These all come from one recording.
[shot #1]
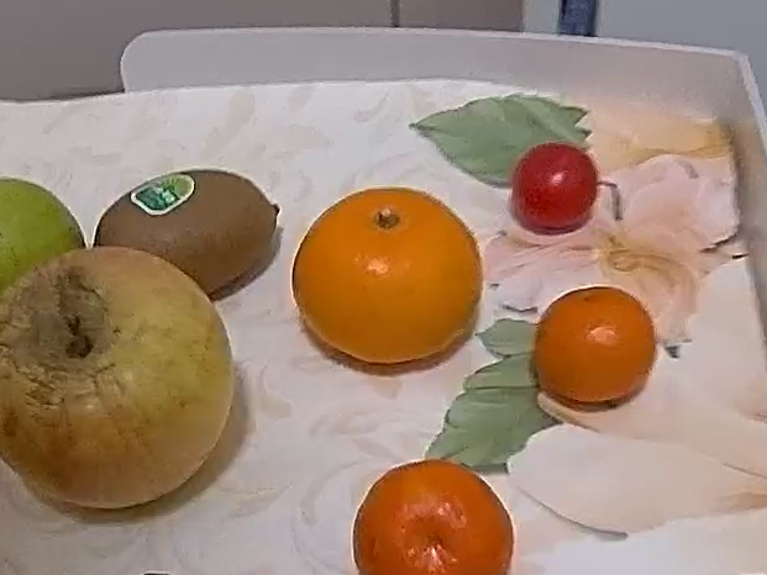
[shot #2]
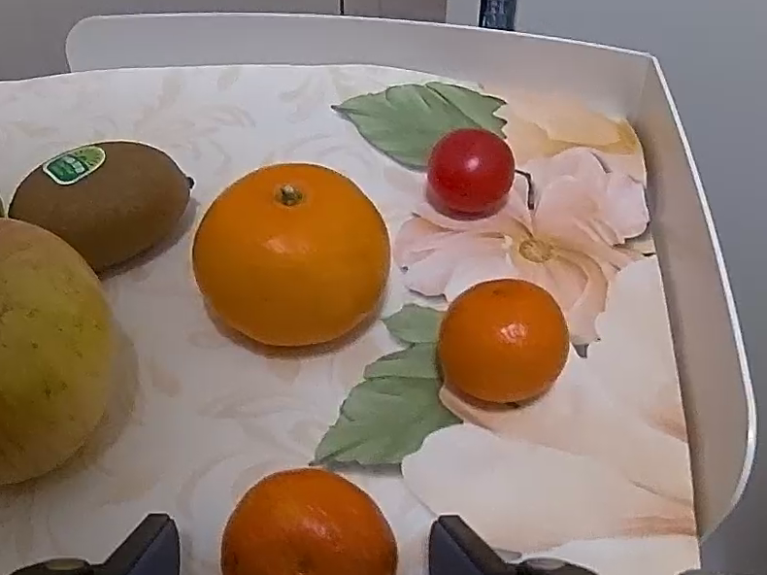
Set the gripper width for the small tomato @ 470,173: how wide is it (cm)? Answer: 3.2 centimeters
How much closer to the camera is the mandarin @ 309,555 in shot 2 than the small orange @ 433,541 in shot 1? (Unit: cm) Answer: 7.1 centimeters
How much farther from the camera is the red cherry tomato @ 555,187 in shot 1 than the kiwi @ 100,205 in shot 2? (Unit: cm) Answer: 9.7 centimeters
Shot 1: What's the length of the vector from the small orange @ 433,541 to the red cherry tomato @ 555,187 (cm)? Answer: 15.6 centimeters
